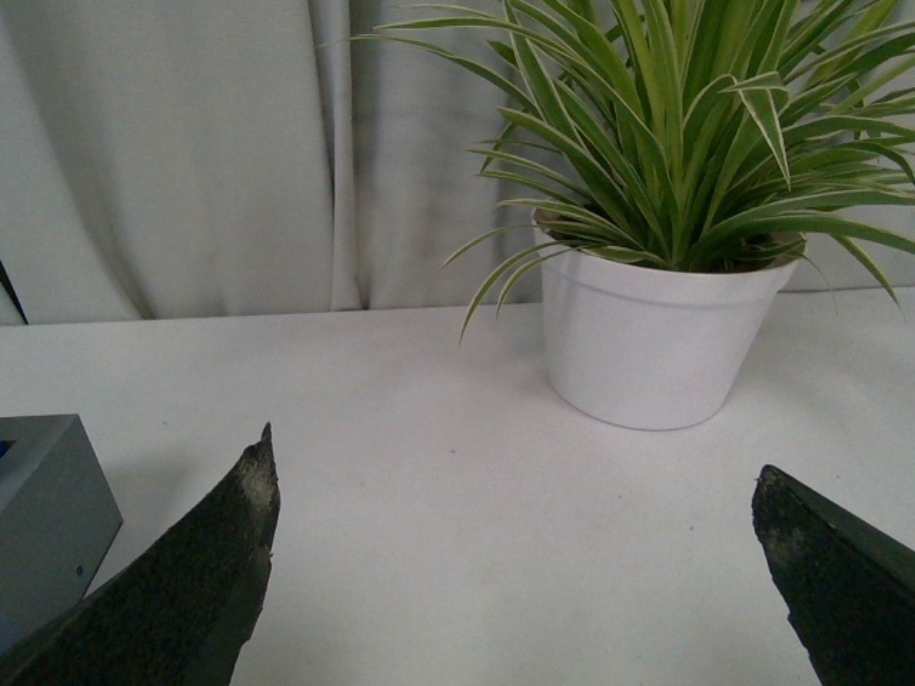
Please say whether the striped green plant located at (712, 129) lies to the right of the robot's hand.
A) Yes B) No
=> A)
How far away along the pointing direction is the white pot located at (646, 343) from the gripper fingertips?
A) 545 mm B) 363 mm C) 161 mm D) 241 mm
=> D)
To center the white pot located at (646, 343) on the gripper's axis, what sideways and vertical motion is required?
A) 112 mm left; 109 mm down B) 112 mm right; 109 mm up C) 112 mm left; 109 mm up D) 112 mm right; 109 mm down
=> D)
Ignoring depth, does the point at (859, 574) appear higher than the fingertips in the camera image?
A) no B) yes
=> A)
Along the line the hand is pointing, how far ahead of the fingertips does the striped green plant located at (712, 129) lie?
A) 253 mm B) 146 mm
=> A)
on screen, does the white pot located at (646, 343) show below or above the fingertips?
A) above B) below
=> A)
